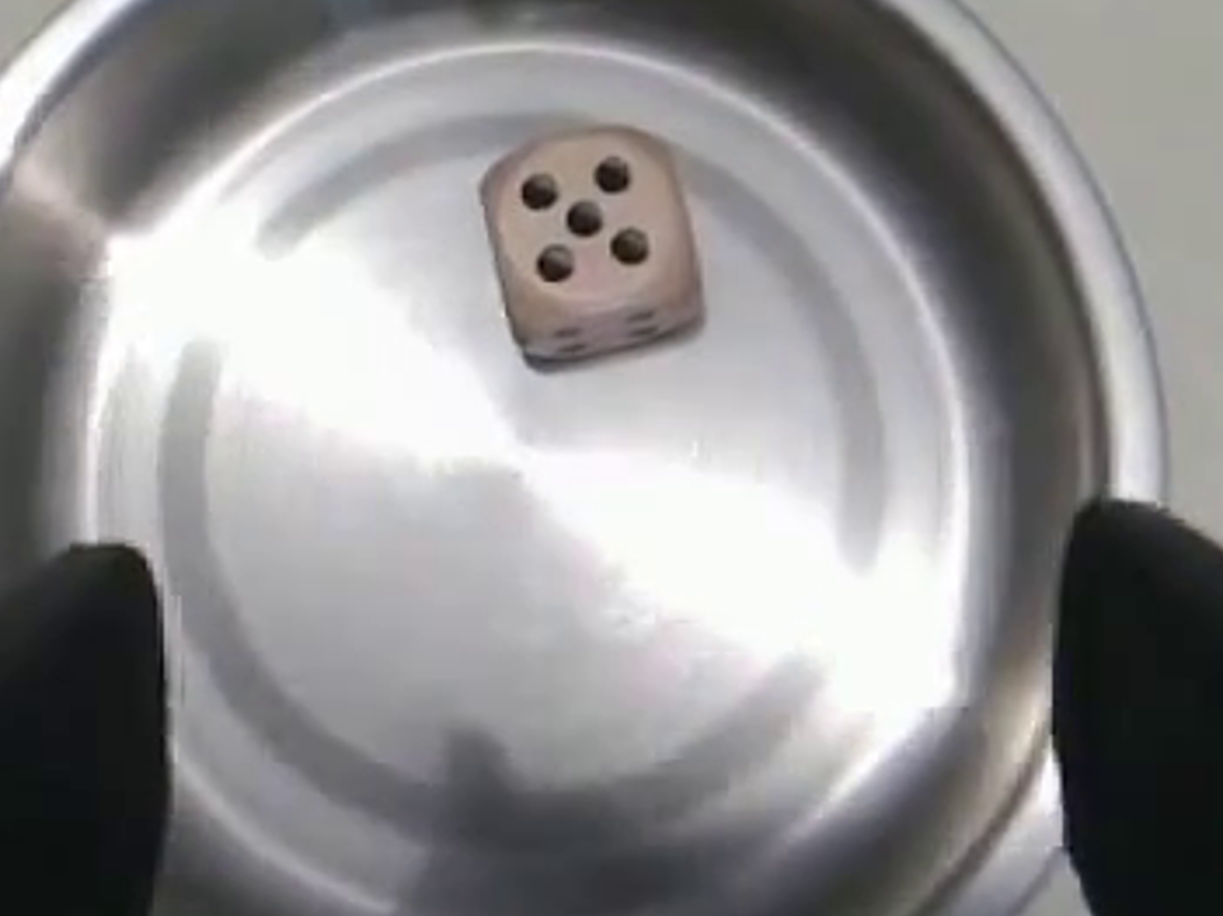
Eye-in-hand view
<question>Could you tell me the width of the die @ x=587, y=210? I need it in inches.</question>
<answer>1.1 in, roughly.</answer>
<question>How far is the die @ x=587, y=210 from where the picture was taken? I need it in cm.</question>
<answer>25.8 cm from the camera.</answer>
